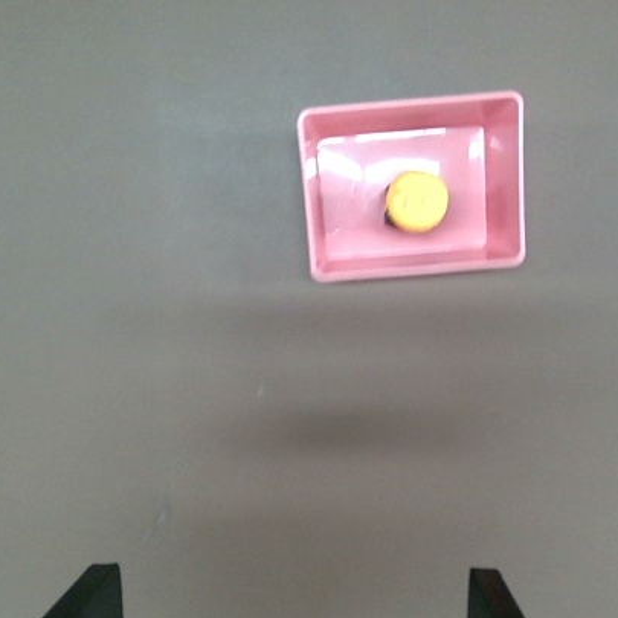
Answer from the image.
Would you say the yellow button is narrower than 90 mm? Yes or no?
=> yes
With respect to the yellow button seen at [415, 194], what is the relative position of the pink bin seen at [463, 138] along the camera's left/right, up/down and forward/back axes?
=> right by 44 mm, then up by 62 mm, then forward by 65 mm
